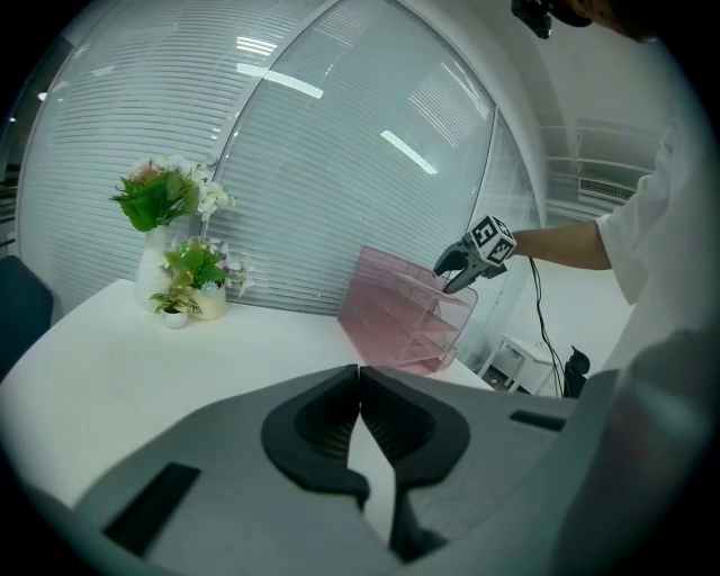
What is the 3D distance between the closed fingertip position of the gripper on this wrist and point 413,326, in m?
0.256

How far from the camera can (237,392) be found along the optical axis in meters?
0.220

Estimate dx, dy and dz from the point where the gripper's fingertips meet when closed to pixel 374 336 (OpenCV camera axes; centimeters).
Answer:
(2.6, 8.1, 32.0)

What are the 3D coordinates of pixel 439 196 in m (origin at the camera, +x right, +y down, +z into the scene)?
(0.361, -0.413, 0.689)

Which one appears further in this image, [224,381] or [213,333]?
[213,333]

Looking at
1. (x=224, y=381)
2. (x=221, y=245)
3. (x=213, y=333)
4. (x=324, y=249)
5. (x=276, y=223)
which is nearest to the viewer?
(x=224, y=381)

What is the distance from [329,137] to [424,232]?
0.532 meters

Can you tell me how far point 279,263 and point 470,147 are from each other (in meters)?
1.115

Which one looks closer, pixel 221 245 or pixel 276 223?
pixel 221 245

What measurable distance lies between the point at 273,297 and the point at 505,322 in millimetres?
3089

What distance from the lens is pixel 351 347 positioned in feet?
1.572

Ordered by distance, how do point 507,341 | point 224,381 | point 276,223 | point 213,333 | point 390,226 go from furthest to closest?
1. point 507,341
2. point 390,226
3. point 276,223
4. point 213,333
5. point 224,381

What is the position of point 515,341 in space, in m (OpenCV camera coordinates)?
(1.939, 0.700, 1.631)

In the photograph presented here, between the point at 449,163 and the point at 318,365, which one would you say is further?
the point at 449,163

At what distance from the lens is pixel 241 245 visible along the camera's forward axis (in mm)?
419

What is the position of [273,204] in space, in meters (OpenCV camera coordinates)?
(-0.247, -0.232, 0.424)

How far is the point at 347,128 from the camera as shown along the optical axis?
1.392ft

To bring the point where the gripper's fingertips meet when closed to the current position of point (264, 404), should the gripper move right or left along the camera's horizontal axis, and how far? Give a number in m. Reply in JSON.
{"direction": "left", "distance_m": 0.048}

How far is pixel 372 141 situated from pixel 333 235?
1.182 feet

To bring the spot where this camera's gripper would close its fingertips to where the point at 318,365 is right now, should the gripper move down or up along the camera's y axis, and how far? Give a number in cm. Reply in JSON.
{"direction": "down", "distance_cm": 13.0}

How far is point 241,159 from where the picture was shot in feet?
1.101

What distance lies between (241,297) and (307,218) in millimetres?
319

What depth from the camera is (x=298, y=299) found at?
556mm

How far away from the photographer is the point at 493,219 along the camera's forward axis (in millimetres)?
274

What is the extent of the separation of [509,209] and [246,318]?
191.4cm

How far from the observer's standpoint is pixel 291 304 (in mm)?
549

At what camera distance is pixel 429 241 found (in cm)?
75.0
